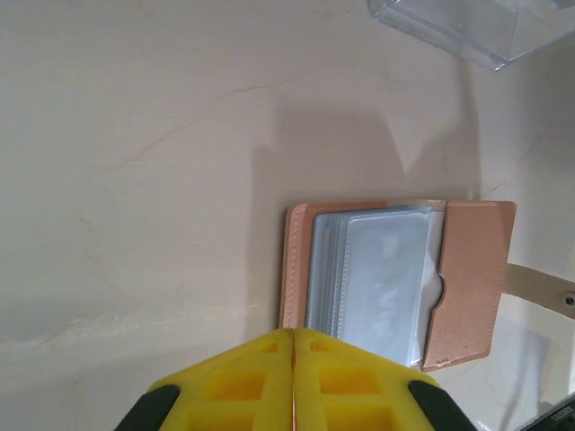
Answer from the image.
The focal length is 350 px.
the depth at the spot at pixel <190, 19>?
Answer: 11.4 cm
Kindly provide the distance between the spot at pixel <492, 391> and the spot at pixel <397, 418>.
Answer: 29.9 cm
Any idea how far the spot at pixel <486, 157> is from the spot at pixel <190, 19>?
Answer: 19.0 cm
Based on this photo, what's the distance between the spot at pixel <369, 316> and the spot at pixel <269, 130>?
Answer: 9.8 cm
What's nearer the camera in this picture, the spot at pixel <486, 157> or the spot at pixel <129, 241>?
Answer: the spot at pixel <129, 241>
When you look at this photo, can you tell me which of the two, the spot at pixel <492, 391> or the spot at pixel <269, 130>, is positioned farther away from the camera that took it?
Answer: the spot at pixel <492, 391>
